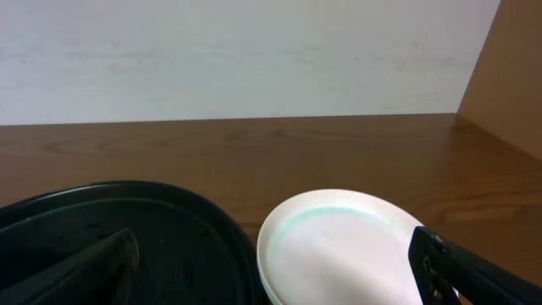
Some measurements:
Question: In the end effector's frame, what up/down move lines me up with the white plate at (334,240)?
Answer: down by 15.3 cm

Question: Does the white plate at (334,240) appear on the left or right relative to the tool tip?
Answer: right

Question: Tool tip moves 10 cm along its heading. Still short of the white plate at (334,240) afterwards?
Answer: yes

